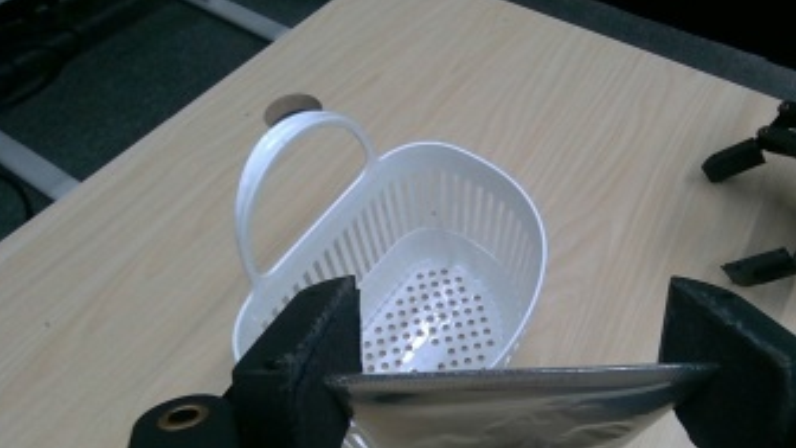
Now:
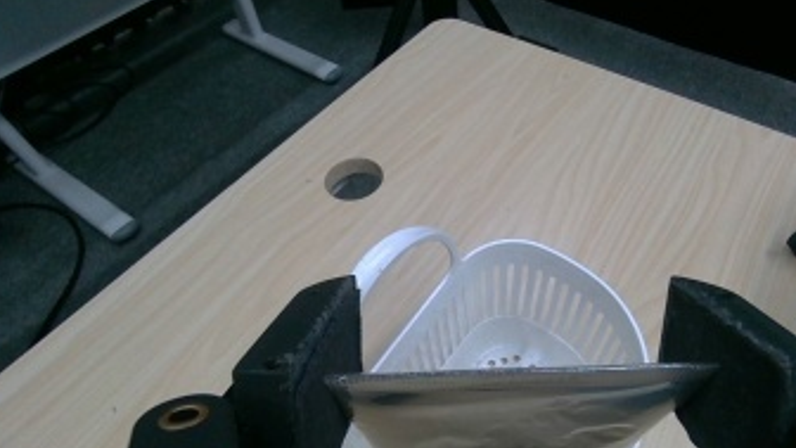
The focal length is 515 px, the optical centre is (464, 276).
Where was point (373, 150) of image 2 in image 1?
[313, 86]
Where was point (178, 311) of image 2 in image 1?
[114, 235]
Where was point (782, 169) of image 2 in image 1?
[705, 105]
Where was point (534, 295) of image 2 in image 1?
[454, 202]
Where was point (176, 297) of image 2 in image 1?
[112, 222]
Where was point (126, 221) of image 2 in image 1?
hidden
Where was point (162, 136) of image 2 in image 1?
[113, 102]
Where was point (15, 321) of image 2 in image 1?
out of view
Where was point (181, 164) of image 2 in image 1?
[134, 131]
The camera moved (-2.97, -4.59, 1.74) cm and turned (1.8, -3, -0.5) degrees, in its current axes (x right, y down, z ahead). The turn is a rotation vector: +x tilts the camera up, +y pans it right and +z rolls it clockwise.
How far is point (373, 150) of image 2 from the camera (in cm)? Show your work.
Match in image 1: (313, 86)
Lens distortion: small
Without the rotation = (313, 86) rotated by (-1.8, 3, 0.5) degrees = (345, 105)
Shift in y = 105 - 150 = -45 px
Pixels from centre = 105 - 276 = -171 px
Depth = (focal length * move down - pixels from centre * move ahead) / shift = (515 * (-4.59) - (-171) * 1.74) / (-45) = (-2363.85 - (-297.54)) / (-45) = -2066.31 / (-45) = 45.9 cm
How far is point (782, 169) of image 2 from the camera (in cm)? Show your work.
Match in image 1: (705, 105)
Lens distortion: small
Without the rotation = (705, 105) rotated by (-1.8, 3, 0.5) degrees = (738, 121)
Shift in y = 121 - 169 = -48 px
Pixels from centre = 121 - 276 = -155 px
Depth = (focal length * move down - pixels from centre * move ahead) / shift = (515 * (-4.59) - (-155) * 1.74) / (-48) = (-2363.85 - (-269.7)) / (-48) = -2094.15 / (-48) = 43.6 cm
